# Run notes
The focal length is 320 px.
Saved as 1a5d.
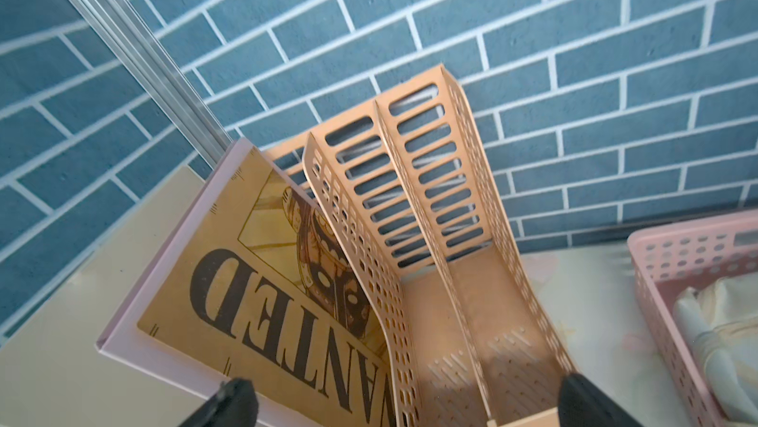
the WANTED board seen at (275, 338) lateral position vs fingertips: Left: 9.8 centimetres.
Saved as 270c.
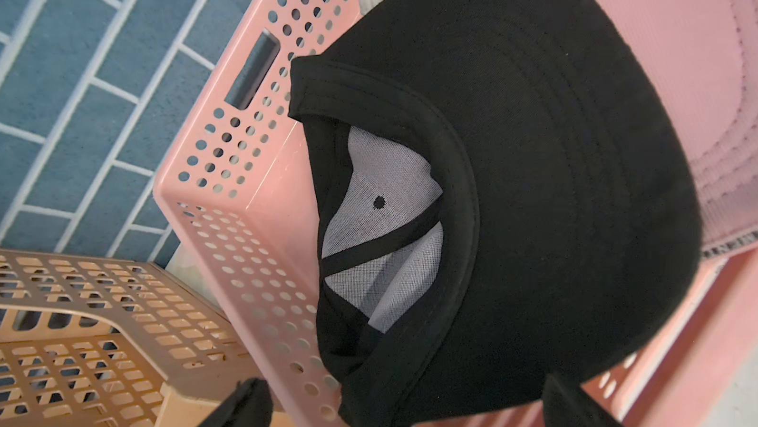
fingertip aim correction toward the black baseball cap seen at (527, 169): Right: 4.3 centimetres; up: 4.5 centimetres.
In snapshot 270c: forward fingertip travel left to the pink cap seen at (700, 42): 4.9 centimetres.
